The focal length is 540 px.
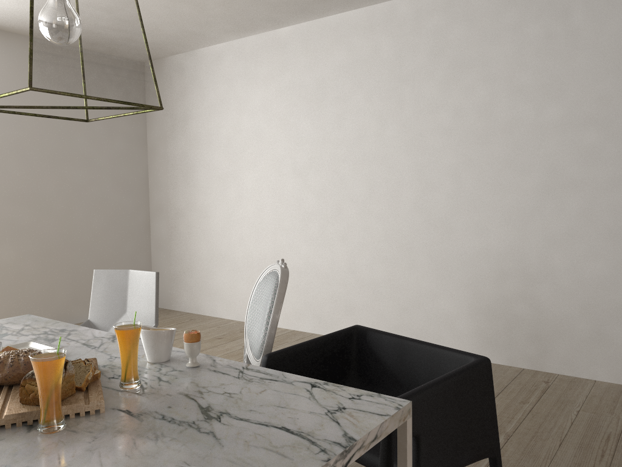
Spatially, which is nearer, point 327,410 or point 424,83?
point 327,410

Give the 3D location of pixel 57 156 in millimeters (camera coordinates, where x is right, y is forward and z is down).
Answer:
(-2122, 4507, -643)

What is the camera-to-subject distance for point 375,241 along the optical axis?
151 inches

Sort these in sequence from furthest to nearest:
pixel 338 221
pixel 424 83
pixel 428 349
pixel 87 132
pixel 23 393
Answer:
pixel 87 132, pixel 338 221, pixel 424 83, pixel 428 349, pixel 23 393

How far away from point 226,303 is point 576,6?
3384 millimetres

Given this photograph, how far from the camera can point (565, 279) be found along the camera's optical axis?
311 cm

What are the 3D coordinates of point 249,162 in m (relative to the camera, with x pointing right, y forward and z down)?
(-0.51, 4.47, -0.59)

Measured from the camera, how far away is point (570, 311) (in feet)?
10.2

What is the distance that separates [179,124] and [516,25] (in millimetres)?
3008

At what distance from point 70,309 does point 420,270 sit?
301 centimetres

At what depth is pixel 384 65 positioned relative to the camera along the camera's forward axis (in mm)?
3697

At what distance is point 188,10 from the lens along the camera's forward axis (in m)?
3.75

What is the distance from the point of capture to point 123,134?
5.01 meters

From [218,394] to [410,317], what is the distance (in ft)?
8.39

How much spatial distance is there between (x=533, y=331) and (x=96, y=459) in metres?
2.83

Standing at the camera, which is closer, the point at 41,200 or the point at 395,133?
the point at 395,133

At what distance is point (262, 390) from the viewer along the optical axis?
134cm

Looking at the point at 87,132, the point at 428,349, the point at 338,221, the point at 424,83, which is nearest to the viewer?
the point at 428,349

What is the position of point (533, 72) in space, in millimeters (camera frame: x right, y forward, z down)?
(1296, 3137, -936)

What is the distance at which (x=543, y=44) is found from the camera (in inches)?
122

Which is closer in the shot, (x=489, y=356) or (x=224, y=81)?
(x=489, y=356)

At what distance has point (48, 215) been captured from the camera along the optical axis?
4.46 metres

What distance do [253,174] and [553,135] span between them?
2310 millimetres
